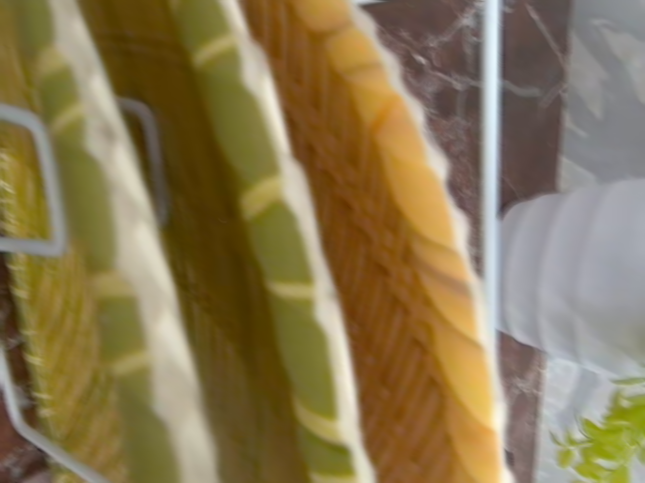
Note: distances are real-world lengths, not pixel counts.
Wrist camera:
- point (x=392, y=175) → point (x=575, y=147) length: 57.7 cm
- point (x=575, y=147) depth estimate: 62.4 cm
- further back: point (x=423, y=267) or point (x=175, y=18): Point (x=423, y=267)
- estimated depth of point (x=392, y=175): 9.2 cm
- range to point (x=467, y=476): 8.8 cm
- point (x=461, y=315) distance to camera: 8.7 cm
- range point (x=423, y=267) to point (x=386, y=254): 0.7 cm
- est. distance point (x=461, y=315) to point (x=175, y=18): 5.0 cm
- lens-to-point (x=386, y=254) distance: 9.5 cm
